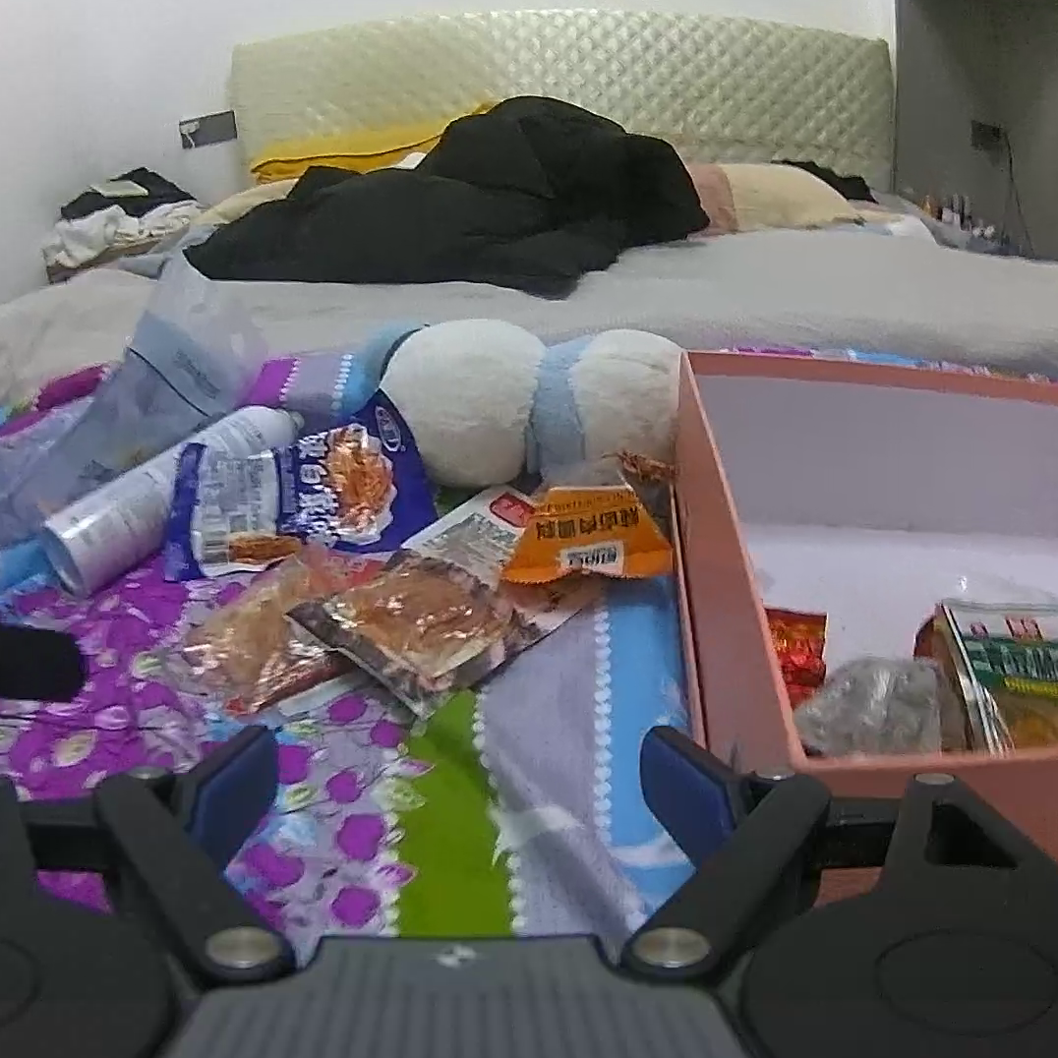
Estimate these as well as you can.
**Question:** Which way must the pink box at (860,494) move to reach the orange packet, left or right?
**Answer:** left

**Question:** Is the orange packet narrow enough for a parallel gripper with a 2.6 cm stroke? (yes/no)
**Answer:** no

